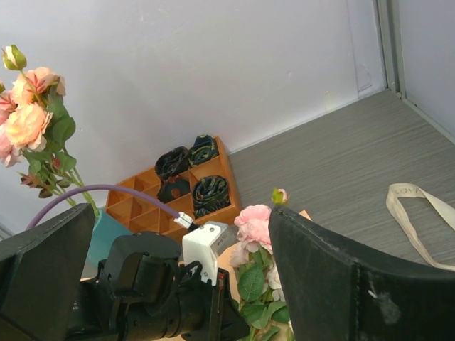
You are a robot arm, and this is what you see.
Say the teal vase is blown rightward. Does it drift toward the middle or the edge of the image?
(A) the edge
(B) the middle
B
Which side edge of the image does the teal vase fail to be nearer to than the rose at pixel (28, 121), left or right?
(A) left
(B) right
A
